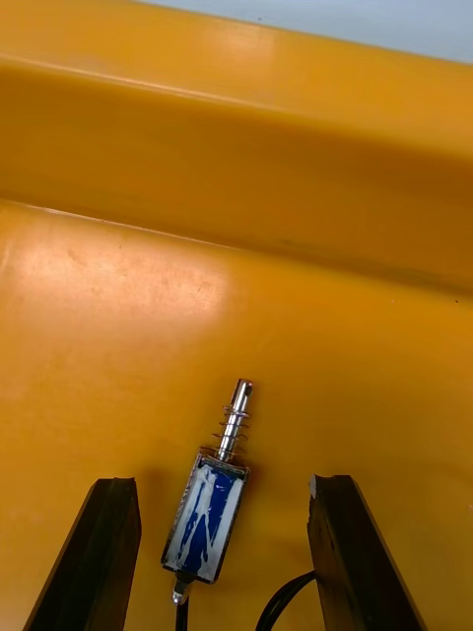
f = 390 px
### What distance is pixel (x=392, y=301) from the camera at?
Approximately 4.8 inches.

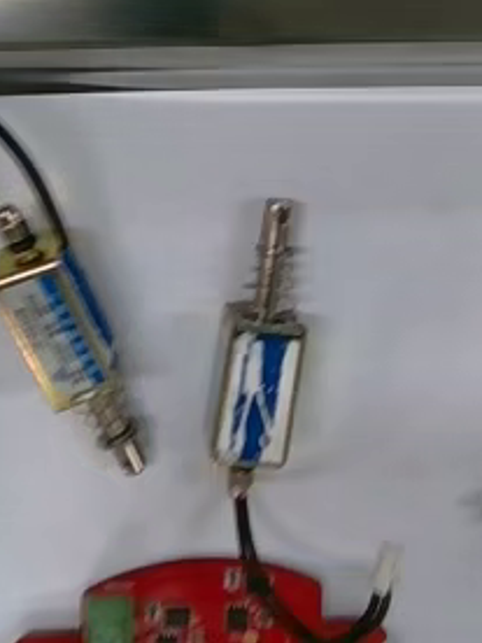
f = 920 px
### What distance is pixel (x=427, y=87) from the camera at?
Approximately 7.0 inches.

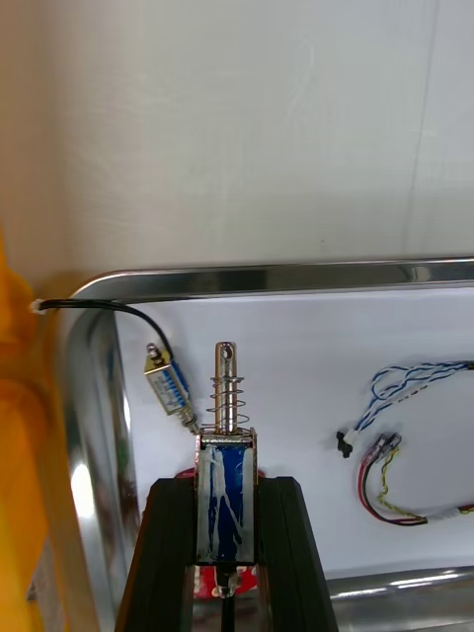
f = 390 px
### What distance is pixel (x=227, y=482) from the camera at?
Approximately 3.7 inches.

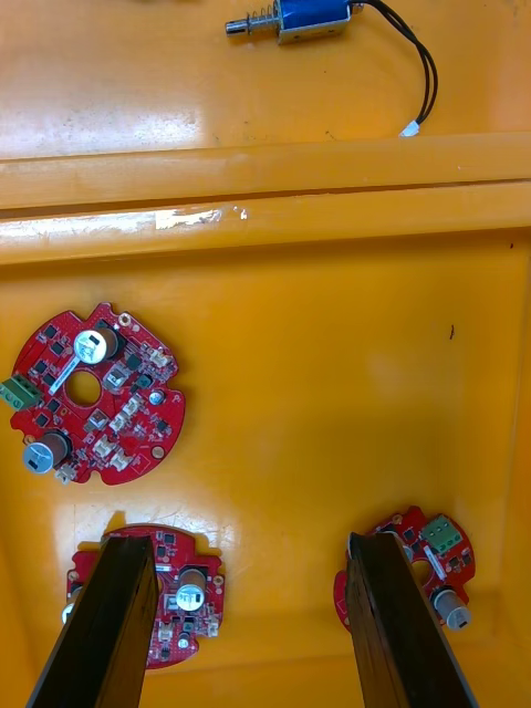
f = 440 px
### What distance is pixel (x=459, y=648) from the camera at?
Approximately 11.0 inches.

